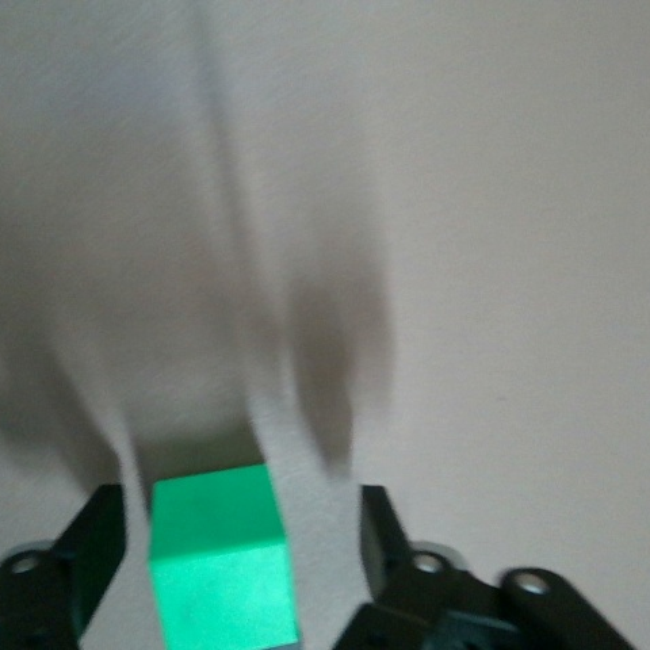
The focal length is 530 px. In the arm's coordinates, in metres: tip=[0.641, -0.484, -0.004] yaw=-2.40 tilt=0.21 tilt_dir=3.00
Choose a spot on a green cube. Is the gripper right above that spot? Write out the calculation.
Green cube: at (217, 557)
Spot straight below the gripper: (243, 529)
Gap right in the picture ≈ -0.009 m
Gap up in the picture ≈ 0.017 m, after correcting for the viewing angle (in raw pixels, the point is below the landing spot)
Picture right, in the arm's axes = (cos(yaw), sin(yaw)) = (cos(-2.40), sin(-2.40)) = (-0.737, -0.675)
Picture up, in the arm's axes = (-sin(yaw), cos(yaw)) = (0.675, -0.737)
Move = gap right * picture right + gap up * picture up = -0.009 * (-0.737, -0.675) + 0.017 * (0.675, -0.737) = (0.018, -0.006) m
Goal = tip + move = (0.641, -0.484) + (0.018, -0.006) = (0.659, -0.490) m
Length of the move = sqrt(0.018^2 + (-0.006)^2) = 0.019 m
Lined up (within 0.02 m)? 0.019 < 0.02, so yes
